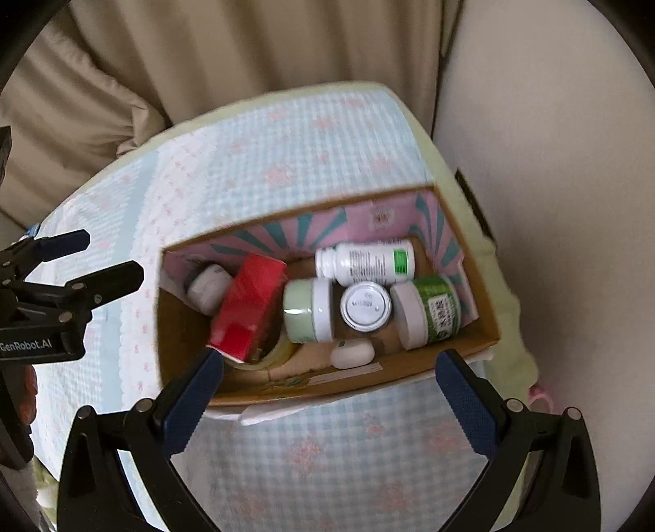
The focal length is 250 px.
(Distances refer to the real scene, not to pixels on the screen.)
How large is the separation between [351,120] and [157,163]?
1.559ft

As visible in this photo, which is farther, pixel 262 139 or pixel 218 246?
pixel 262 139

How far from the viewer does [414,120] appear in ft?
1.331

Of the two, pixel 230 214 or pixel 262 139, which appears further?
pixel 262 139

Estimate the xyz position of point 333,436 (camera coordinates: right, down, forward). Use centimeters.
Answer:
(0.6, 18.1, 24.7)

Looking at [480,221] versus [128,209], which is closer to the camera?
[128,209]

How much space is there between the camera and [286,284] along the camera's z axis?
0.826 ft

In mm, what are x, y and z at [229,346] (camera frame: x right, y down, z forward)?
(-87, 59, 204)

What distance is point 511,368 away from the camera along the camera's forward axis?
242 mm

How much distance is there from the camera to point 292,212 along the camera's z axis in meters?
0.240

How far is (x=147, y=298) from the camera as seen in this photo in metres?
0.340

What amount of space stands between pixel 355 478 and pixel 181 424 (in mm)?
255

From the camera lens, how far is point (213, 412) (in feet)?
0.617

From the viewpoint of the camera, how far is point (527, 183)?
0.340m

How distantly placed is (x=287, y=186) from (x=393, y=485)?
445 mm

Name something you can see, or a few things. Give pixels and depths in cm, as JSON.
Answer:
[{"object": "red carton", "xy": [249, 303], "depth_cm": 21.8}, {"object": "cardboard box", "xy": [188, 327], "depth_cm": 26.0}, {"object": "white bottle", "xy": [368, 262], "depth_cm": 25.7}]

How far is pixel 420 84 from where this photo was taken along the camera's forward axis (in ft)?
1.663

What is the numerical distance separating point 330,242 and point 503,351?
0.856 ft
